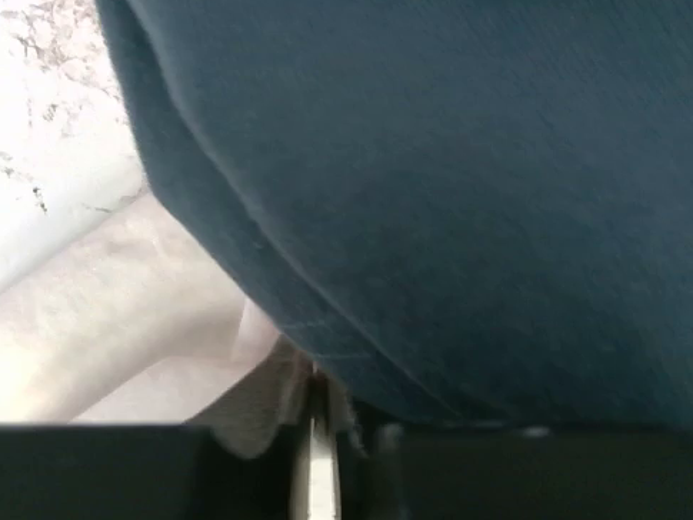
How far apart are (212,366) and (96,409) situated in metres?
0.05

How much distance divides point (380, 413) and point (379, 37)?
5.5 cm

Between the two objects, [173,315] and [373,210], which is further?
[173,315]

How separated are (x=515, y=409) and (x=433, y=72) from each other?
48 mm

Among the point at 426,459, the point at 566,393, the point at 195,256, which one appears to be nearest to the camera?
the point at 426,459

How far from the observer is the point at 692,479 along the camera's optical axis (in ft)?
0.11

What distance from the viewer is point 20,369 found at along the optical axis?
192 millimetres

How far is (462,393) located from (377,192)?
1.22 inches

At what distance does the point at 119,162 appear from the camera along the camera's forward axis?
18.3 centimetres

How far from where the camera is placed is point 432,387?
8.1 centimetres

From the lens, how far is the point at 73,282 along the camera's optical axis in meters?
0.19

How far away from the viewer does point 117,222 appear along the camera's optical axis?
0.18m

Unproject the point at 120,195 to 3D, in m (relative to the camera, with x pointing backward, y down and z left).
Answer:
(-0.185, -0.022, 0.076)

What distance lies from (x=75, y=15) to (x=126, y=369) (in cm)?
12.0

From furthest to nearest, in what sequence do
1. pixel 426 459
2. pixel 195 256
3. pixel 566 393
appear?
pixel 195 256, pixel 566 393, pixel 426 459

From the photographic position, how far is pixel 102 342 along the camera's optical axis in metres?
0.19

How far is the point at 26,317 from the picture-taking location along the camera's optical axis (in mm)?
190

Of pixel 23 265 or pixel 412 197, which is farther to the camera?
pixel 23 265

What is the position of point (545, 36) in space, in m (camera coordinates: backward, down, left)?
(-0.076, -0.030, -0.027)

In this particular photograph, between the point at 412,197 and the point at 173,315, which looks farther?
the point at 173,315

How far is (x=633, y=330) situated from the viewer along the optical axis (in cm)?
7.2

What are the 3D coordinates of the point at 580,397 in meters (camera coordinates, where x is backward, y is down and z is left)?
(-0.074, 0.018, -0.031)
